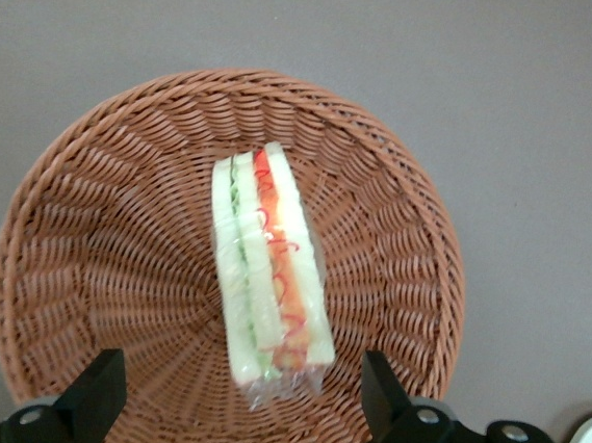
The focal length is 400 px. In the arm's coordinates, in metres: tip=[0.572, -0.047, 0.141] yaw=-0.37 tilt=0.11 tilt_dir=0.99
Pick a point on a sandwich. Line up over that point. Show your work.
Sandwich: pixel (268, 275)
Spot straight below the gripper: (248, 343)
Offset right in the image ~ 0.010 m
Offset up in the image ~ 0.027 m
Image right, in the arm's axes = (cos(yaw), sin(yaw)) = (cos(-0.37), sin(-0.37)) = (0.932, -0.362)
Image up, in the arm's axes = (-sin(yaw), cos(yaw)) = (0.362, 0.932)
Move = offset right * image right + offset up * image up = 0.010 * (0.932, -0.362) + 0.027 * (0.362, 0.932) = (0.019, 0.022) m
Goal = tip + move = (0.572, -0.047) + (0.019, 0.022) = (0.591, -0.025) m
Distance to move = sqrt(0.019**2 + 0.022**2) = 0.029 m
Already lined up (within 0.02 m)? 0.029 >= 0.02, so no
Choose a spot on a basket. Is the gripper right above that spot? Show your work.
Basket: pixel (98, 234)
Spot straight below the gripper: (248, 343)
Offset right in the image ~ -0.111 m
Offset up in the image ~ 0.042 m
Image right, in the arm's axes = (cos(yaw), sin(yaw)) = (cos(-0.37), sin(-0.37)) = (0.932, -0.362)
Image up, in the arm's axes = (-sin(yaw), cos(yaw)) = (0.362, 0.932)
Move = offset right * image right + offset up * image up = -0.111 * (0.932, -0.362) + 0.042 * (0.362, 0.932) = (-0.088, 0.079) m
Goal = tip + move = (0.572, -0.047) + (-0.088, 0.079) = (0.484, 0.032) m
Distance to move = sqrt((-0.088)**2 + 0.079**2) = 0.118 m
Lined up (within 0.02 m)? 0.118 >= 0.02, so no
